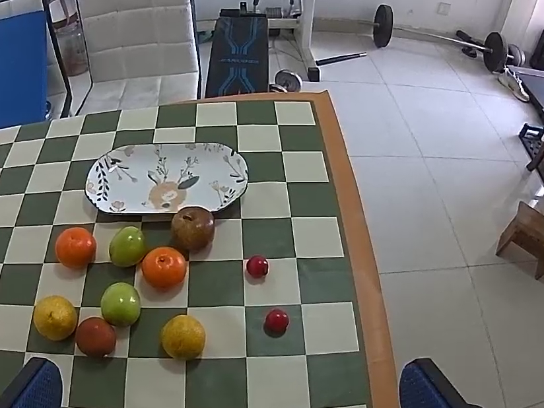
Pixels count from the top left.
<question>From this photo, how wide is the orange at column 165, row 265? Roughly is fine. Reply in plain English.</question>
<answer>For the orange at column 165, row 265, the width is 6 centimeters.</answer>
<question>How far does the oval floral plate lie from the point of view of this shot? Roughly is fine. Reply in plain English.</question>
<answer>In camera coordinates, the oval floral plate has a depth of 70 centimeters.</answer>
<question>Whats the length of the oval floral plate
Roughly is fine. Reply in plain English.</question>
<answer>From one end to the other, the oval floral plate is roughly 28 centimeters.</answer>
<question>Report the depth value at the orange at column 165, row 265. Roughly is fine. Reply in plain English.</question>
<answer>The camera is separated from the orange at column 165, row 265 by 56 centimeters.</answer>
